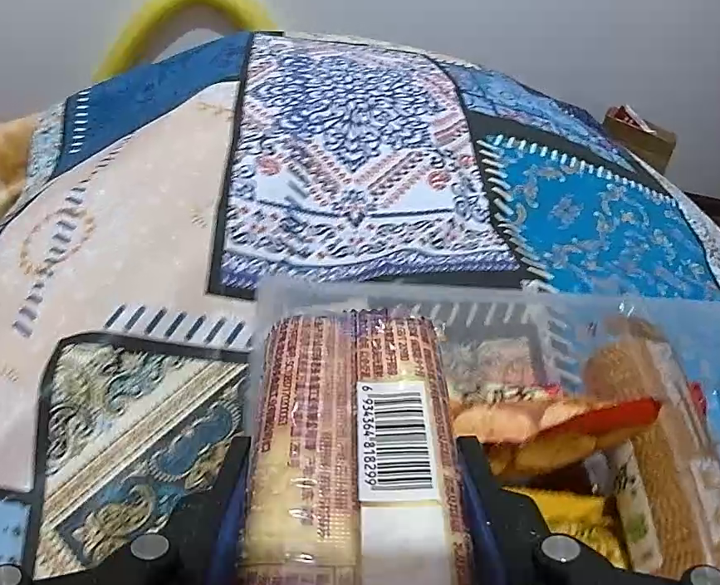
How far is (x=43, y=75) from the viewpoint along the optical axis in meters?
0.988

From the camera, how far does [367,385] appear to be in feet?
0.359

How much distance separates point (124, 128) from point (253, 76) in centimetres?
13.7

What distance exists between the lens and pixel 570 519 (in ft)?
0.448

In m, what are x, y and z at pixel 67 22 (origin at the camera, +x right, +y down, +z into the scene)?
(-0.667, -0.631, 0.915)

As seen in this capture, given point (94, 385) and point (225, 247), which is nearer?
point (94, 385)

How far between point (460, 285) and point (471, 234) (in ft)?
0.179

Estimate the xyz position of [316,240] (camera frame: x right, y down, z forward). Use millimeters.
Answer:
(-24, -29, 285)

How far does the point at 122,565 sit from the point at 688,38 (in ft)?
5.486

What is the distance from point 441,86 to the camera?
38.2 cm

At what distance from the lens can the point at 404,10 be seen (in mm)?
1064

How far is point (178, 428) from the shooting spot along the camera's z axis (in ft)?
0.699

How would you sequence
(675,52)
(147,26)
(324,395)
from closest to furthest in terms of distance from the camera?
(324,395) → (147,26) → (675,52)

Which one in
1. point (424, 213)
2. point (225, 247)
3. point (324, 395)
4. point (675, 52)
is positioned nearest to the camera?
point (324, 395)

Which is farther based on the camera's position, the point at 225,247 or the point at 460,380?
the point at 225,247

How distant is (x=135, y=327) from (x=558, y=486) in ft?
0.627

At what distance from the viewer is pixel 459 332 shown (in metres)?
0.245

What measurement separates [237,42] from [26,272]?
26.7 cm

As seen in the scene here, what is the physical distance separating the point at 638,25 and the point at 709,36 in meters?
0.291

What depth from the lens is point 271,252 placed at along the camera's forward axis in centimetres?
27.1

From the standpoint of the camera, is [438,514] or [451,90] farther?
[451,90]

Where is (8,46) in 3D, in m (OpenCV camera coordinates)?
(-0.835, -0.604, 0.903)

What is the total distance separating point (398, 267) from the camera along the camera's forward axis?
266 mm
